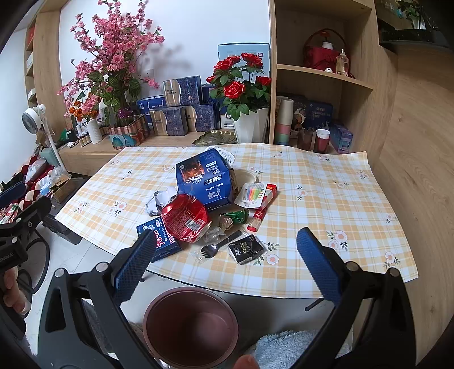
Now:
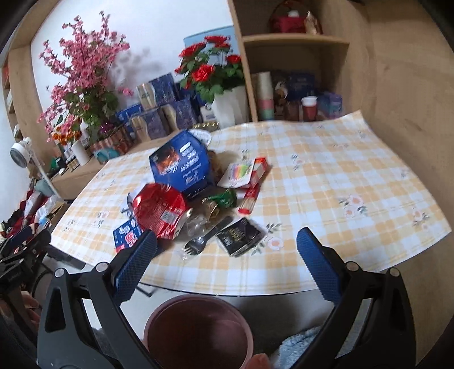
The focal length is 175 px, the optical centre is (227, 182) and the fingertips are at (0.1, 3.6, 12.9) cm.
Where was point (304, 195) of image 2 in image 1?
[301, 224]
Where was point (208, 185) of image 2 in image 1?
[227, 203]
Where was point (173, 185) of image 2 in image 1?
[198, 197]
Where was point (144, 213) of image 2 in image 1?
[172, 218]
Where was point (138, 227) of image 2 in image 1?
[163, 229]
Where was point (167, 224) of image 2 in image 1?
[190, 230]
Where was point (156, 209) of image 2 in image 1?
[182, 216]
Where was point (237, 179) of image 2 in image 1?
[250, 200]
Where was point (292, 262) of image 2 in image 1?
[282, 276]
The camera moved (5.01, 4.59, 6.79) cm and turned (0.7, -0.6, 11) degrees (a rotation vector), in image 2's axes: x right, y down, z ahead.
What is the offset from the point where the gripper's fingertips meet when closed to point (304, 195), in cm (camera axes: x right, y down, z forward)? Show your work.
Match in image 1: (301, 224)
Lens distortion: too large to triangulate
Depth ≈ 32.8 cm
Right of the camera ≈ 15.6 cm
Down from the camera ≈ 2.7 cm
Offset = (right, down, depth) - fingertips = (15.6, 2.7, 32.8) - (0.1, 3.6, 12.9) = (15.5, -0.9, 19.9) cm
Between the fingers? no
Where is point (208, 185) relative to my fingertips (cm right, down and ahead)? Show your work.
Match in image 1: (227, 203)
Lens distortion: small
With the camera's turn undone = (227, 203) rotated by (-0.7, 0.6, -11) degrees = (233, 205)
Disparity in x = 233 - 208 = 25 px
Pixels from centre = 233 - 227 = 6 px
Depth = (focal length * move right - pixels from centre * move ahead) / disparity = (175 * 5.01 - 6 * 6.79) / 25 = (876.75 - 40.74) / 25 = 836.01 / 25 = 33.4 cm
Right of the camera = (x - centre x) * depth / focal length = (208 - 227) * 33.4 / 175 = -3.6 cm
Down from the camera = (y - centre y) * depth / focal length = (185 - 182) * 33.4 / 175 = 0.6 cm
Offset = (right, down, depth) - fingertips = (-3.6, 0.6, 33.4) - (0.1, 3.6, 12.9) = (-3.7, -3.0, 20.5) cm
Between the fingers? no
